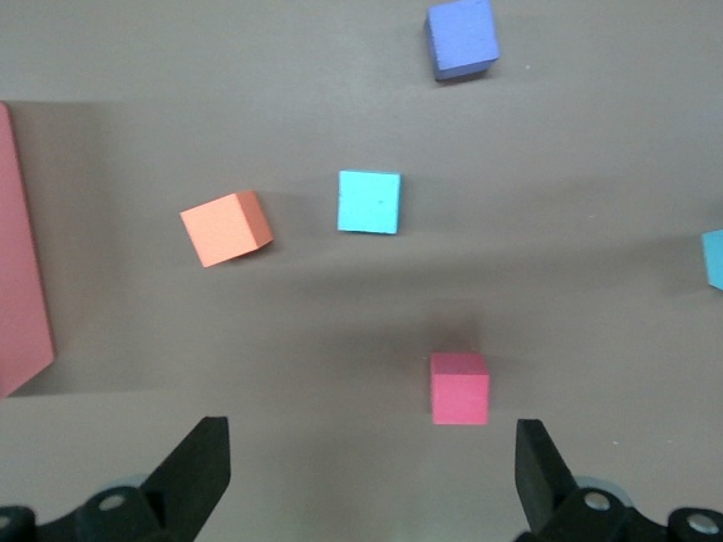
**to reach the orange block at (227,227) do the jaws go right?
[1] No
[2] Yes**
1

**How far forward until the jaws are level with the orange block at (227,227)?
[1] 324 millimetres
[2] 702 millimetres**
1

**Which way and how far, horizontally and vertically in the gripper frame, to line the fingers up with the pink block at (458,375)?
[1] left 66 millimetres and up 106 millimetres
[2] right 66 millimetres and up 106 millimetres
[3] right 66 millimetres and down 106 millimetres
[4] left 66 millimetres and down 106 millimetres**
3

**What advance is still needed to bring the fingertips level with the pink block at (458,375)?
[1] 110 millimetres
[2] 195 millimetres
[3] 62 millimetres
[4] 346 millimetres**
4

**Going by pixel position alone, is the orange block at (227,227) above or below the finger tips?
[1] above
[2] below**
1

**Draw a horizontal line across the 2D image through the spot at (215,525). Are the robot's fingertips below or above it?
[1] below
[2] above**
2

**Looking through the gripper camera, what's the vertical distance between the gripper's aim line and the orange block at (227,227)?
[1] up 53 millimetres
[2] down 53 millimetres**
1

